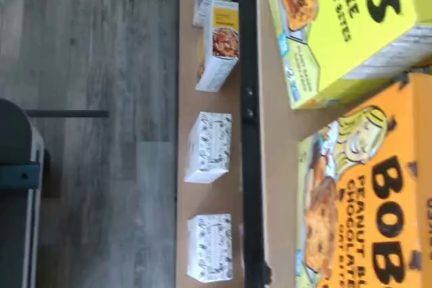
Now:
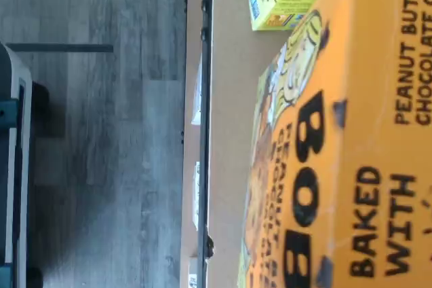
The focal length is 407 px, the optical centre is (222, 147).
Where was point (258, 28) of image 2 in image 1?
[297, 107]
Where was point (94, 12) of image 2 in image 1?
[91, 81]
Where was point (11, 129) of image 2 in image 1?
[29, 190]
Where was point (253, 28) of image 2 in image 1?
[292, 107]
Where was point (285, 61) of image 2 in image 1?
[340, 134]
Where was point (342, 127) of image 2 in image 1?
[416, 177]
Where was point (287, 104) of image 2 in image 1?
[353, 163]
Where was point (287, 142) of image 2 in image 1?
[362, 188]
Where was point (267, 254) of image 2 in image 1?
[349, 264]
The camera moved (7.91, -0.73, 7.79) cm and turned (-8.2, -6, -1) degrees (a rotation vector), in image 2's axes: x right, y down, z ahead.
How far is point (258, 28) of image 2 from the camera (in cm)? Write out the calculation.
Same point in image 1: (297, 107)
Lens distortion: small
With the camera's turn undone = (297, 107) rotated by (8.2, 6, 1) degrees = (346, 47)
Shift in x = 346 − 258 = 88 px
Pixels from centre = 346 − 222 = 124 px
Depth = (focal length × move right − pixels from centre × move ahead) ÷ shift = (407 × 7.91 − 124 × 7.79) ÷ 88 = (3219.37 − 965.96) ÷ 88 = 2253.41 ÷ 88 = 25.6 cm
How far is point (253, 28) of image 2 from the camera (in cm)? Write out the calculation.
Same point in image 1: (292, 107)
Lens distortion: small
With the camera's turn undone = (292, 107) rotated by (8.2, 6, 1) degrees = (341, 47)
Shift in x = 341 − 253 = 88 px
Pixels from centre = 341 − 222 = 119 px
Depth = (focal length × move right − pixels from centre × move ahead) ÷ shift = (407 × 7.91 − 119 × 7.79) ÷ 88 = (3219.37 − 927.01) ÷ 88 = 2292.36 ÷ 88 = 26.0 cm
